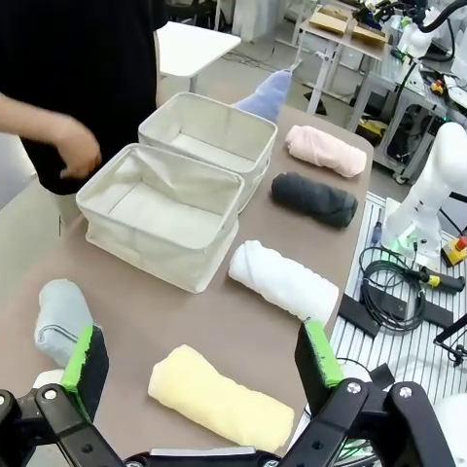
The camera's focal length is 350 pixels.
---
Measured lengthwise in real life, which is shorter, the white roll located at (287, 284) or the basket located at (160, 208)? the white roll
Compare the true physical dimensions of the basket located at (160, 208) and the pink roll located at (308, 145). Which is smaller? the pink roll
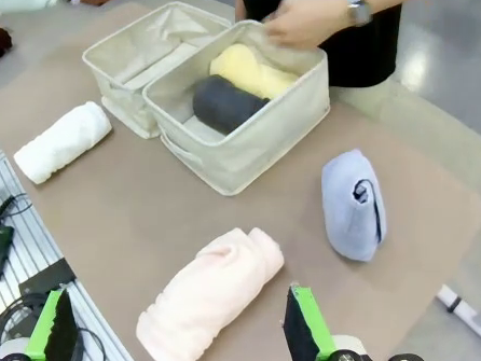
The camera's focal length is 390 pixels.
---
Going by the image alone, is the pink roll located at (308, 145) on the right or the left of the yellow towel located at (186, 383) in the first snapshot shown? right
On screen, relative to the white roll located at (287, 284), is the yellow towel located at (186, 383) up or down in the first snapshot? down
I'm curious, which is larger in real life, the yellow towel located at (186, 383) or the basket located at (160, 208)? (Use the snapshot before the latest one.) the basket
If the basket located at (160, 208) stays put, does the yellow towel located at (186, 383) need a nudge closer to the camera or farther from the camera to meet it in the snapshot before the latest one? farther
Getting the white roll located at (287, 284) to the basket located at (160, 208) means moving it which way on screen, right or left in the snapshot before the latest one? left
